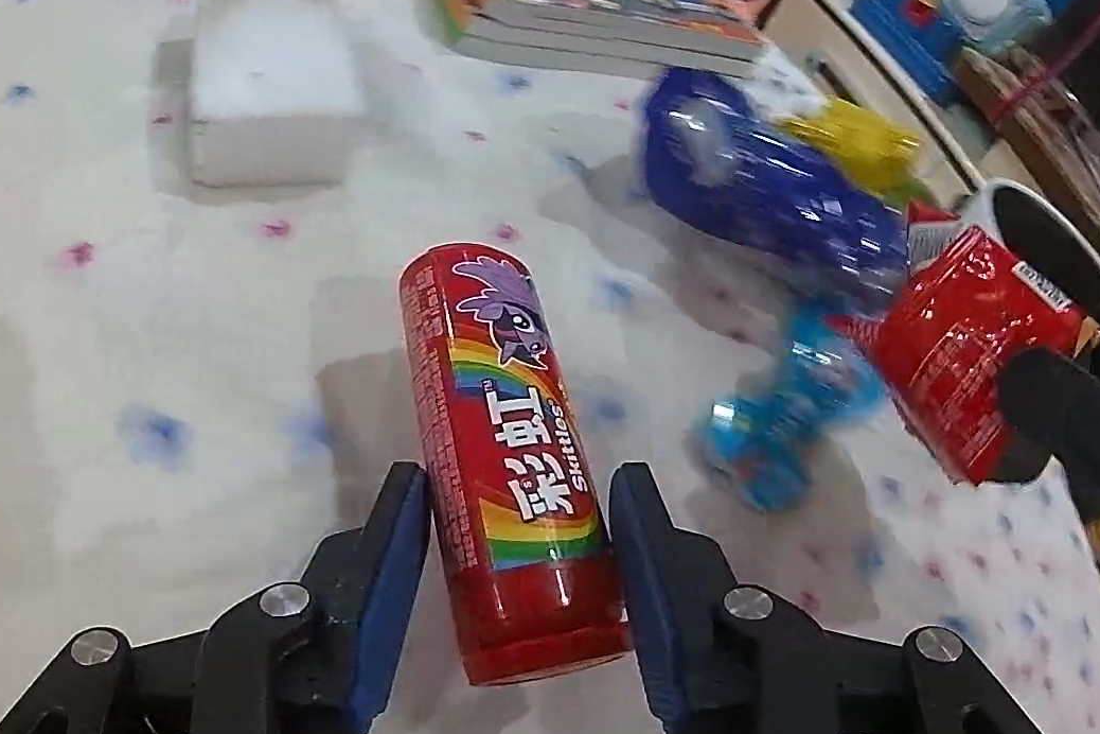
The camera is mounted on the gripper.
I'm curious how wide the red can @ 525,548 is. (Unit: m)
Around 0.027m across.
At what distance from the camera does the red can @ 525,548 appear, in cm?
9.9cm.
